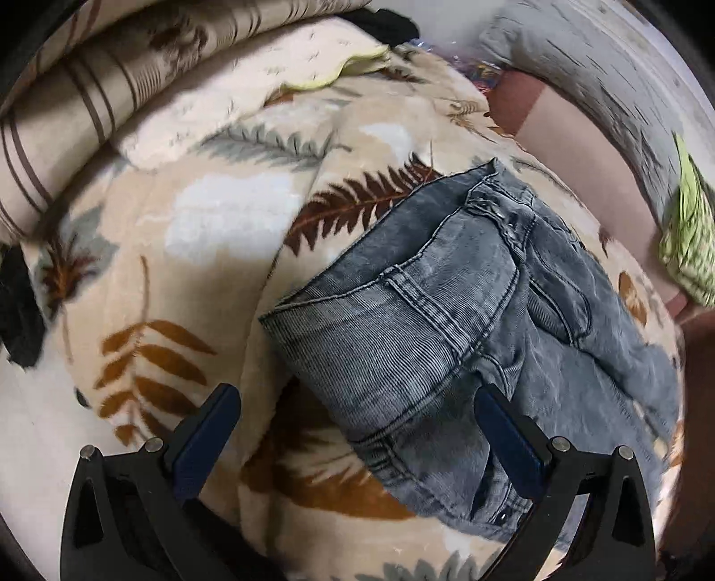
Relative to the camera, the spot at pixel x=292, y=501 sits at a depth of 10.2 cm.
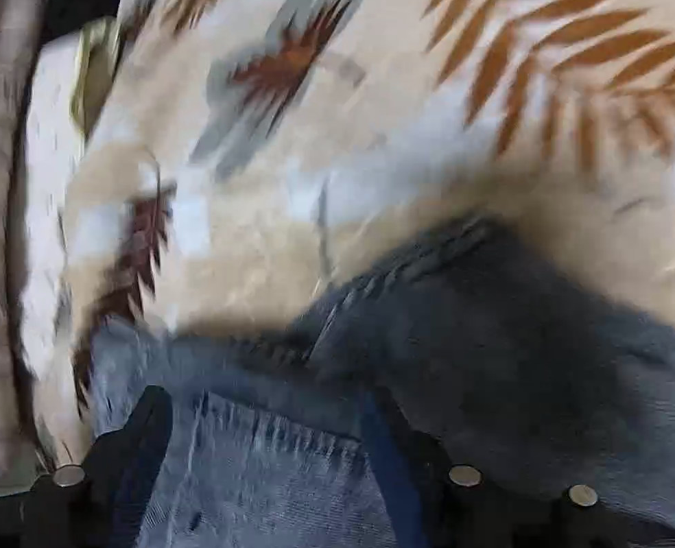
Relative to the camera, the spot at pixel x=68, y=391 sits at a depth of 31.6 cm.
